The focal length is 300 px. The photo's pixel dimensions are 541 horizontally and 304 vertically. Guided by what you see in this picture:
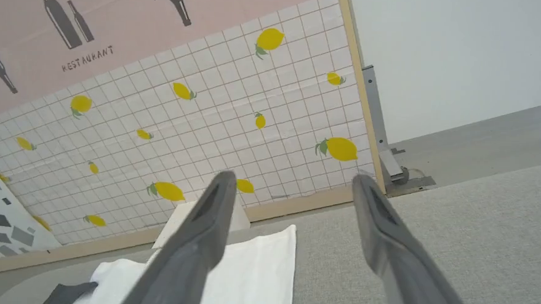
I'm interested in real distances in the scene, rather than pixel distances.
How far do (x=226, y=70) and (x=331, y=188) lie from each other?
1.574 ft

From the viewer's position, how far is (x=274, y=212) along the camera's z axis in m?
1.035

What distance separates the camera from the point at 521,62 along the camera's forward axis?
0.882 metres

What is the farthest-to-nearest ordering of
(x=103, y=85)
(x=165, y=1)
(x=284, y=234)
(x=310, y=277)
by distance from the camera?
(x=103, y=85) → (x=165, y=1) → (x=284, y=234) → (x=310, y=277)

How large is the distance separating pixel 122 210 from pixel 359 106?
90.3 cm

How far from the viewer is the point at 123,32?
31.77 inches

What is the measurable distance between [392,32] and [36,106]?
1.110m

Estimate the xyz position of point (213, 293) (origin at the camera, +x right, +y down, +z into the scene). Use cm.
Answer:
(-6.7, 16.8, 36.0)

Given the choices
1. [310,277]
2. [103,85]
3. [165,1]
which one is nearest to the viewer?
[310,277]

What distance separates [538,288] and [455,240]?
8.2cm

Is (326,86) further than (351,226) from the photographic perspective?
Yes

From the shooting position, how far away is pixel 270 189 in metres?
0.994

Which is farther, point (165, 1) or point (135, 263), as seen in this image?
point (165, 1)

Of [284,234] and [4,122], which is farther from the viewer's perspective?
[4,122]

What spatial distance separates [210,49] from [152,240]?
779 mm

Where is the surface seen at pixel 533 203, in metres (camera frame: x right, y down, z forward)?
(0.296, 0.058, 0.321)

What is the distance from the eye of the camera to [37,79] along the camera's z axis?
35.39 inches

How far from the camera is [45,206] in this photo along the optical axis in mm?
1151

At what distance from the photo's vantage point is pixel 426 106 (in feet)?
3.227

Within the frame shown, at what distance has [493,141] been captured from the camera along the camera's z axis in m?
0.981

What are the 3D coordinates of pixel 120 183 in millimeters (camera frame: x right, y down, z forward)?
(-511, 109, 1054)

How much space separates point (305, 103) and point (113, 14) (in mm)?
551

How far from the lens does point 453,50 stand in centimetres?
89.2
